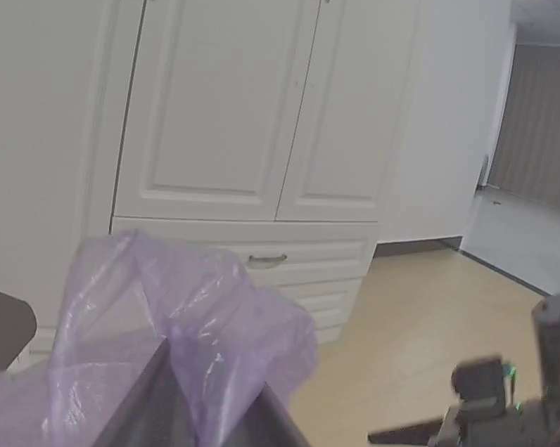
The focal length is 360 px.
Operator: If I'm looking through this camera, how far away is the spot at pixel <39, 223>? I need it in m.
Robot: 0.62 metres
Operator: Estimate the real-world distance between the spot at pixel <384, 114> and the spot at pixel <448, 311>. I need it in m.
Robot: 1.12 metres
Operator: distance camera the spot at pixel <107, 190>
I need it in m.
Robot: 0.67 metres
